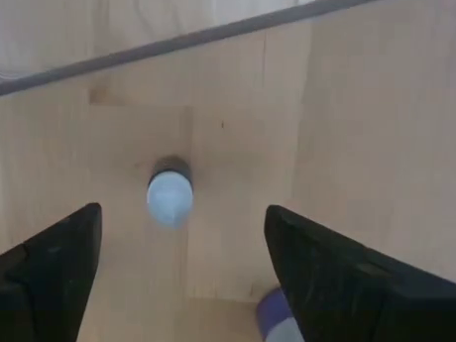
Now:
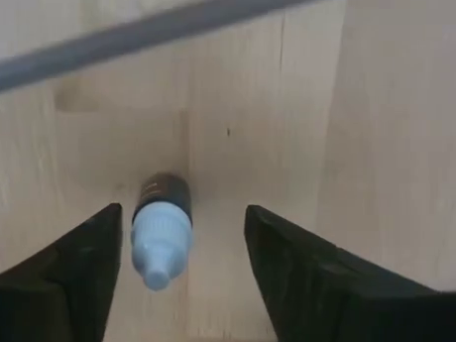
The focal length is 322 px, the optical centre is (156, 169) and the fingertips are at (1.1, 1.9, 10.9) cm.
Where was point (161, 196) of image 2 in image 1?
[169, 170]
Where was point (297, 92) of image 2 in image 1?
[274, 93]
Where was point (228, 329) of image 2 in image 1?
[218, 290]
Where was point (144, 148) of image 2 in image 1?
[156, 135]
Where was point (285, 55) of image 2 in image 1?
[266, 63]
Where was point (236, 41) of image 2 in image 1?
[229, 52]
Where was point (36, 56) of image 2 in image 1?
[75, 65]
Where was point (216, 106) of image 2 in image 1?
[213, 104]
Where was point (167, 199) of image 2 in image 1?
[174, 172]
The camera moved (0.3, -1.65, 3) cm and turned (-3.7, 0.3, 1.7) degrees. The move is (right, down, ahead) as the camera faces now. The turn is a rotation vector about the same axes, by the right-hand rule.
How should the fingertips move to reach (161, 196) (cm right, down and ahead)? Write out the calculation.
Same point in image 1: (169, 170)
Lens distortion: small
Without the rotation = (169, 170) rotated by (3.7, -0.3, -1.7) degrees = (167, 149)
Parallax in y = 149 − 196 = -47 px
Pixels from centre = 149 − 169 = -20 px
Depth = (focal length × move down − pixels from centre × move ahead) ÷ parallax = (322 × (-1.65) − (-20) × 3) ÷ (-47) = (-531.3 − (-60)) ÷ (-47) = -471.3 ÷ (-47) = 10.0 cm
Right of the camera = (x − centre x) × depth ÷ focal length = (161 − 156) × 10.0 ÷ 322 = 0.2 cm
Down from the camera = (y − centre y) × depth ÷ focal length = (196 − 169) × 10.0 ÷ 322 = 0.8 cm
From the fingertips = (right, down, depth) − fingertips = (0.2, 0.8, 10.0) − (1.1, 1.9, 10.9) = (-0.9, -1.1, -0.9) cm
Is that point where the fingertips would close? maybe
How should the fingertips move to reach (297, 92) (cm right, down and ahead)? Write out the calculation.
Same point in image 1: (274, 93)
Lens distortion: small
Without the rotation = (274, 93) rotated by (3.7, -0.3, -1.7) degrees = (272, 67)
Parallax in x = 272 − 297 = -25 px
Pixels from centre = 272 − 156 = 116 px
Depth = (focal length × move right − pixels from centre × move ahead) ÷ parallax = (322 × 0.3 − 116 × 3) ÷ (-25) = (96.6 − 348) ÷ (-25) = -251.4 ÷ (-25) = 10.1 cm
Right of the camera = (x − centre x) × depth ÷ focal length = (297 − 156) × 10.1 ÷ 322 = 4.4 cm
Down from the camera = (y − centre y) × depth ÷ focal length = (92 − 169) × 10.1 ÷ 322 = -2.4 cm
From the fingertips = (right, down, depth) − fingertips = (4.4, -2.4, 10.1) − (1.1, 1.9, 10.9) = (3.3, -4.3, -0.8) cm
Is that point where the fingertips would close? no
